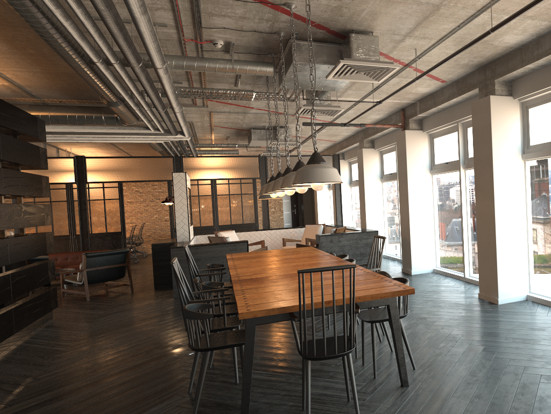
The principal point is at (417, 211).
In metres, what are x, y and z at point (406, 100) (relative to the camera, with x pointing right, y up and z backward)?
(-0.19, 1.91, -7.71)

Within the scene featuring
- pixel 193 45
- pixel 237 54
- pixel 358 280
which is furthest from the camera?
pixel 237 54

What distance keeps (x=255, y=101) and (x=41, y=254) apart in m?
3.55

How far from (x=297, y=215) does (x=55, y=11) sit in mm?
16751

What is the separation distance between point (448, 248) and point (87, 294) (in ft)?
19.9

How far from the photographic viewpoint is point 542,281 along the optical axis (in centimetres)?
578

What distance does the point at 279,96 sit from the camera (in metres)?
6.15

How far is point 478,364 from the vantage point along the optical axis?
377 cm

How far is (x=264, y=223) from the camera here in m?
11.8

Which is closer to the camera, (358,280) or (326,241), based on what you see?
(358,280)

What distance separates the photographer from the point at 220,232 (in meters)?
9.94

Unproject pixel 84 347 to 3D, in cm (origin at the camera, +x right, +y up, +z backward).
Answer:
(-356, -145, -479)

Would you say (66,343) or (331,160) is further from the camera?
(331,160)

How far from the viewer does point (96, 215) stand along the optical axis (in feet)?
36.6

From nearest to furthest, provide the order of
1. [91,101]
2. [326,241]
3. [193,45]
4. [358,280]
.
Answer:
[358,280]
[193,45]
[91,101]
[326,241]

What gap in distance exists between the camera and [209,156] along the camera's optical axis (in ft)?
36.8

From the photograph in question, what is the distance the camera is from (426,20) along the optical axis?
427 cm

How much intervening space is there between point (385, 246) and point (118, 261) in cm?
551

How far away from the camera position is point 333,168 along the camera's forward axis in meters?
3.16

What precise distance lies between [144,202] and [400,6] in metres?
14.1

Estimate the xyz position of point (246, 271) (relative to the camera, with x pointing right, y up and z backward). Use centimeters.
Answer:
(-165, -58, -432)

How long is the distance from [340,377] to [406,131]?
17.8 ft

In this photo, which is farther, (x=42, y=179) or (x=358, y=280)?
(x=42, y=179)
